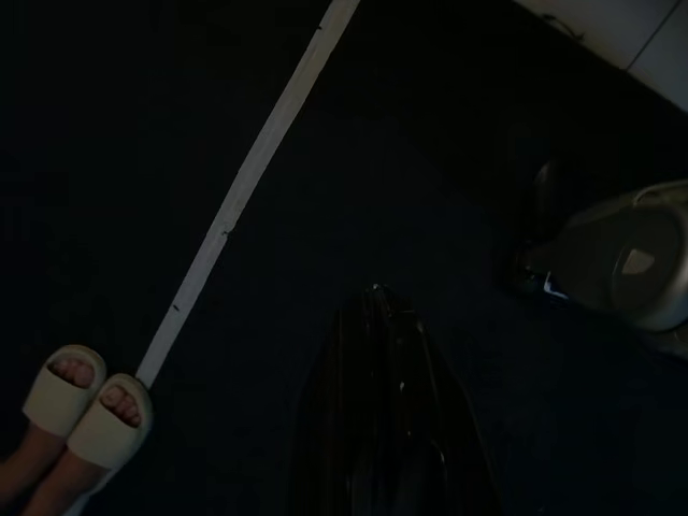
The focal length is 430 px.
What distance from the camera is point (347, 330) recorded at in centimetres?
8.3

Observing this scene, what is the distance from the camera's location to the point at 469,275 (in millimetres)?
619

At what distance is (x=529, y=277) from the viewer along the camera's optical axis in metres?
0.600

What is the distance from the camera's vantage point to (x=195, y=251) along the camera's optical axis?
67.3cm

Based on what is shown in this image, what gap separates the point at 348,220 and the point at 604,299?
1.283 feet

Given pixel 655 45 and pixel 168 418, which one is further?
pixel 168 418

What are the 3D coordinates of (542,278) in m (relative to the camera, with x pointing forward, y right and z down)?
(0.599, 0.276, 0.025)

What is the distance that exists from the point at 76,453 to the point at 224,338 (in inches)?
11.46

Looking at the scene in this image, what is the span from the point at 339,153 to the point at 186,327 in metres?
0.364

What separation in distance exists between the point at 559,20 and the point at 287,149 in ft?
1.313

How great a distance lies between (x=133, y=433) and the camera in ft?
2.273

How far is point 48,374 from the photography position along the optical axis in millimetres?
689

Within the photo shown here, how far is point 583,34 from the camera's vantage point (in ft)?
1.841

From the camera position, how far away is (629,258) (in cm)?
27.2

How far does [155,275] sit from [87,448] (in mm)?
290

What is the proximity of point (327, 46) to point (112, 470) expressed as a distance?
737 millimetres

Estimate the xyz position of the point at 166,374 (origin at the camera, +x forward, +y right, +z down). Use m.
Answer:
(0.710, -0.291, 0.186)

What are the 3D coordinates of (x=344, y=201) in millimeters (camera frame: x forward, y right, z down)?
(626, 2, -85)

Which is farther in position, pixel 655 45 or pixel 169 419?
pixel 169 419

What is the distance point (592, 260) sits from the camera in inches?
12.16
